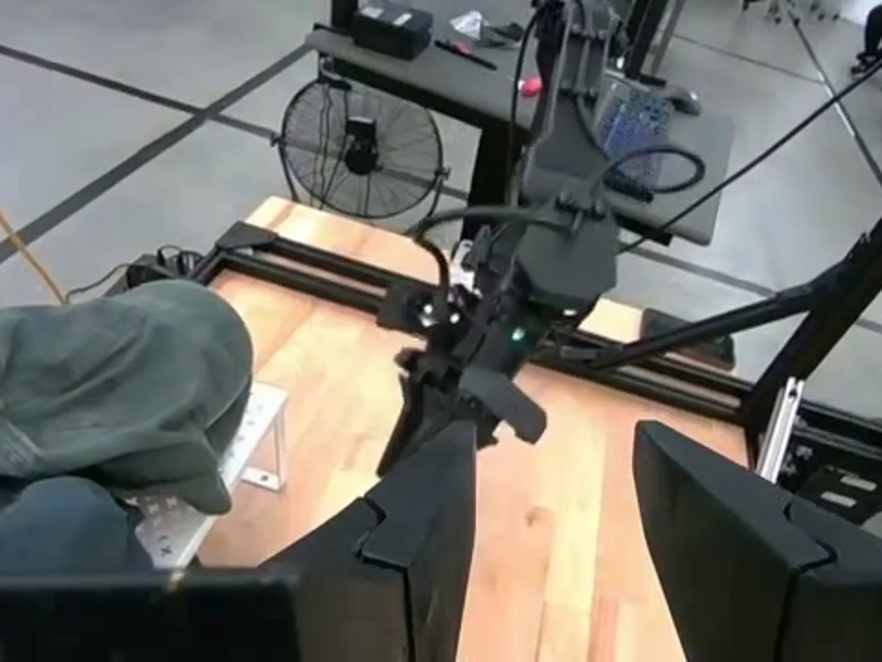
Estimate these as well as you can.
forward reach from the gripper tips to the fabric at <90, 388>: 23.0 cm
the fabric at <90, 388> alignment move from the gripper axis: left 25.9 cm, down 9.7 cm
